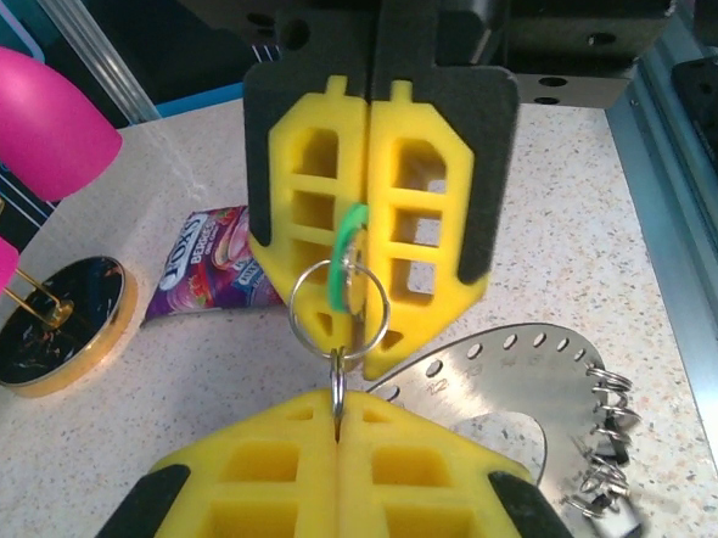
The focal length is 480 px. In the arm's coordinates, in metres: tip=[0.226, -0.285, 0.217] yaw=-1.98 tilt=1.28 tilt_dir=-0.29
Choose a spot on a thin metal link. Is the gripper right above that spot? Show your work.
Thin metal link: pixel (338, 382)
Spot straight below the gripper: below the image
Error right in the image ≈ 0.003 m
Error up in the image ≈ 0.003 m
Image right, in the arm's axes = (cos(yaw), sin(yaw)) = (cos(-1.98), sin(-1.98)) = (-0.398, -0.917)
Image up, in the arm's axes = (-sin(yaw), cos(yaw)) = (0.917, -0.398)
Move = error right × image right + error up × image up = 0.003 × (-0.398, -0.917) + 0.003 × (0.917, -0.398) = (0.002, -0.004) m
Target = tip + move = (0.226, -0.285) + (0.002, -0.004) = (0.228, -0.289) m
Length of the move = √(0.002² + (-0.004)²) = 0.004 m
Lined up (within 0.02 m)? 0.004 < 0.02, so yes
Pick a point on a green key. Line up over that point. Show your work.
Green key: pixel (348, 237)
Spot straight below the gripper: below the image
Error right in the image ≈ 0.010 m
Error up in the image ≈ 0.026 m
Image right, in the arm's axes = (cos(yaw), sin(yaw)) = (cos(-1.98), sin(-1.98)) = (-0.398, -0.917)
Image up, in the arm's axes = (-sin(yaw), cos(yaw)) = (0.917, -0.398)
Move = error right × image right + error up × image up = 0.010 × (-0.398, -0.917) + 0.026 × (0.917, -0.398) = (0.020, -0.020) m
Target = tip + move = (0.226, -0.285) + (0.020, -0.020) = (0.246, -0.305) m
Length of the move = √(0.020² + (-0.020)²) = 0.028 m
Lined up before moving (within 0.02 m)? 0.028 ≥ 0.02, so no
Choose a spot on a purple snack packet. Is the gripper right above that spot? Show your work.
Purple snack packet: pixel (205, 264)
Spot straight below the gripper: below the image
Error right in the image ≈ -0.191 m
Error up in the image ≈ 0.243 m
Image right, in the arm's axes = (cos(yaw), sin(yaw)) = (cos(-1.98), sin(-1.98)) = (-0.398, -0.917)
Image up, in the arm's axes = (-sin(yaw), cos(yaw)) = (0.917, -0.398)
Move = error right × image right + error up × image up = -0.191 × (-0.398, -0.917) + 0.243 × (0.917, -0.398) = (0.299, 0.078) m
Target = tip + move = (0.226, -0.285) + (0.299, 0.078) = (0.525, -0.207) m
Length of the move = √(0.299² + 0.078²) = 0.309 m
Lined up (within 0.02 m)? 0.309 ≥ 0.02, so no
